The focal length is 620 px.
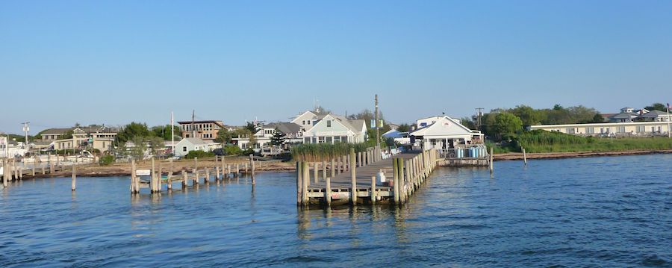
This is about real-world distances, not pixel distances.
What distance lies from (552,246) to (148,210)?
18738 millimetres

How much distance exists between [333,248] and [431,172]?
30890 millimetres

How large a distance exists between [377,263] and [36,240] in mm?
12908

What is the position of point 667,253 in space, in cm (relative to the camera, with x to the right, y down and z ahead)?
(945, 341, 1762)

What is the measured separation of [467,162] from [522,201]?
26.2 metres

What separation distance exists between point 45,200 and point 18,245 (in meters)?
15.3

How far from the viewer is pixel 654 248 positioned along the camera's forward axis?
18219mm

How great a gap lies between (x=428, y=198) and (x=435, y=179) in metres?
11.7

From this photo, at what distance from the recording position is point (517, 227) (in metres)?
22.2

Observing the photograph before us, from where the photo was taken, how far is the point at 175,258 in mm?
18531

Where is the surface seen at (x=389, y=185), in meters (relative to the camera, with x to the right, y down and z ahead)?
(2.41, 2.32, 27.88)

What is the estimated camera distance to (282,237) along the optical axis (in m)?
21.3

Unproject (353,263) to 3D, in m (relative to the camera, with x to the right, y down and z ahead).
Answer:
(0.49, 3.60, 17.23)

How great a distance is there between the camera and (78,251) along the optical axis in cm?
1989

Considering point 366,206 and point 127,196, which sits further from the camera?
point 127,196

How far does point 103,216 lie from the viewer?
28.2 metres

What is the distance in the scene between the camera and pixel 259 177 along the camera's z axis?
50.6 metres

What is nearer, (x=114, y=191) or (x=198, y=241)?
(x=198, y=241)

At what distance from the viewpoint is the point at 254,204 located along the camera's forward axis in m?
31.0

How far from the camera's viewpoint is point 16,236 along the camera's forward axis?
2336 centimetres

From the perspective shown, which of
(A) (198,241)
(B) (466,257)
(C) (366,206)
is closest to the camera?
(B) (466,257)

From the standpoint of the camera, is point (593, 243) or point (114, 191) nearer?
point (593, 243)

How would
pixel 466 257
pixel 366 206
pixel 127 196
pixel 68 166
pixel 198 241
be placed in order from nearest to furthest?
pixel 466 257 → pixel 198 241 → pixel 366 206 → pixel 127 196 → pixel 68 166
